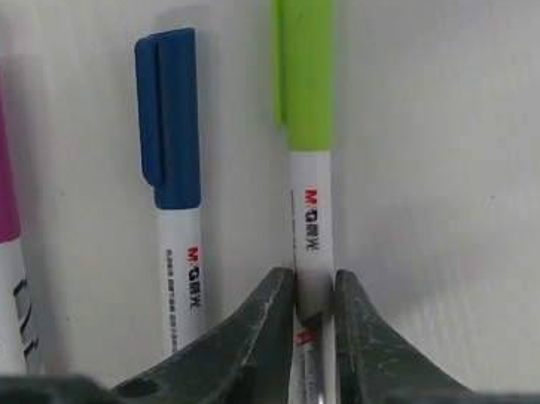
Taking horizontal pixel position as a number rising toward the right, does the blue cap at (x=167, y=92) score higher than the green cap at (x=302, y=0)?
no

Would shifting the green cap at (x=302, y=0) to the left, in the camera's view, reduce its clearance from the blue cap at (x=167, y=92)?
yes

